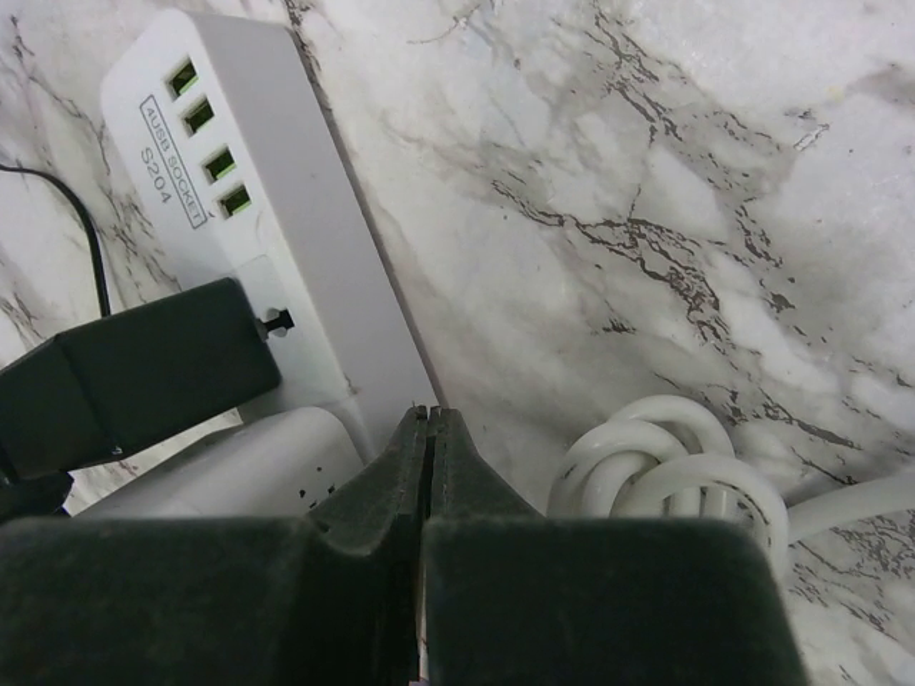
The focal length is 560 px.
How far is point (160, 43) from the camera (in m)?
0.134
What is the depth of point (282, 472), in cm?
12.3
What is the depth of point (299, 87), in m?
0.150
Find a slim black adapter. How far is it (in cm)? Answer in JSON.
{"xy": [125, 379], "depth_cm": 12.1}
